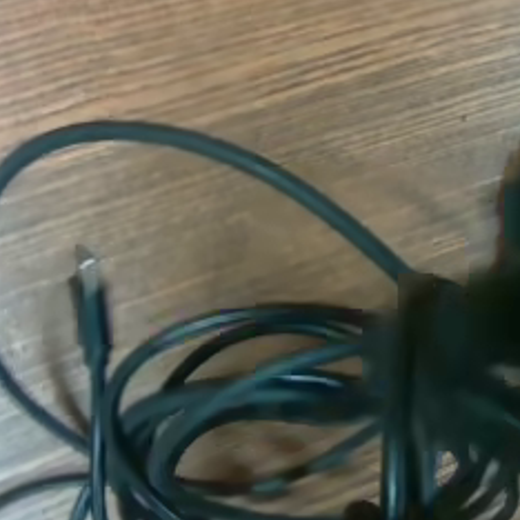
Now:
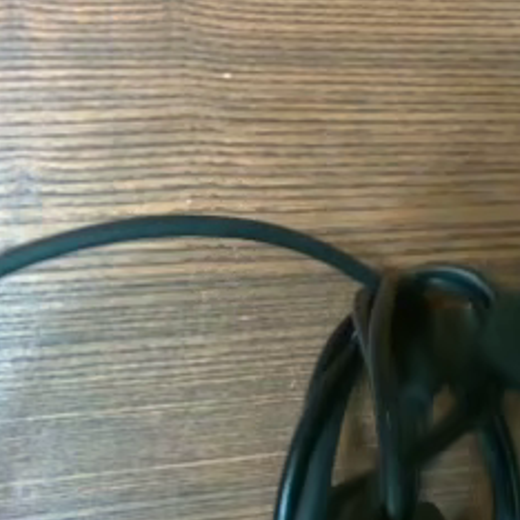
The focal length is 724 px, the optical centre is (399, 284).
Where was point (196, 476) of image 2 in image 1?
[155, 306]
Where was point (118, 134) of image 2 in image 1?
[9, 54]
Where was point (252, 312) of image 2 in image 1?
[160, 169]
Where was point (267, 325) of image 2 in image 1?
[175, 176]
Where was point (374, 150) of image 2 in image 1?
[219, 18]
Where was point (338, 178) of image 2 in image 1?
[197, 48]
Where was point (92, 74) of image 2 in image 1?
out of view
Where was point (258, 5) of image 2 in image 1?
out of view
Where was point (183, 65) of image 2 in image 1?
out of view
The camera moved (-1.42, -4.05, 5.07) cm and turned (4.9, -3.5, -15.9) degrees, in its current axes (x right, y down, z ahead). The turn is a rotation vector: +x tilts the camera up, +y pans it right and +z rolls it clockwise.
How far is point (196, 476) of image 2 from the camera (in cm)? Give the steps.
Same point in image 1: (155, 306)
Lens distortion: small
With the camera's turn undone = (155, 306) rotated by (-4.9, 3.5, 15.9) degrees = (197, 306)
Disparity in y = 306 - 476 = -170 px
Pixels from centre = 306 - 284 = 22 px
Depth = (focal length × move down - pixels from centre × move ahead) / disparity = (724 × (-4.05) - 22 × 5.07) / (-170) = (-2932.2 - 111.54) / (-170) = -3043.74 / (-170) = 17.9 cm
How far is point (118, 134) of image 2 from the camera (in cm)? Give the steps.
Same point in image 1: (9, 54)
Lens distortion: small
With the camera's turn undone = (9, 54) rotated by (-4.9, 3.5, 15.9) degrees = (138, 39)
Disparity in y = 39 - 134 = -95 px
Pixels from centre = 39 - 284 = -245 px
Depth = (focal length × move down - pixels from centre × move ahead) / disparity = (724 × (-4.05) - (-245) × 5.07) / (-95) = (-2932.2 - (-1242.15)) / (-95) = -1690.05 / (-95) = 17.8 cm
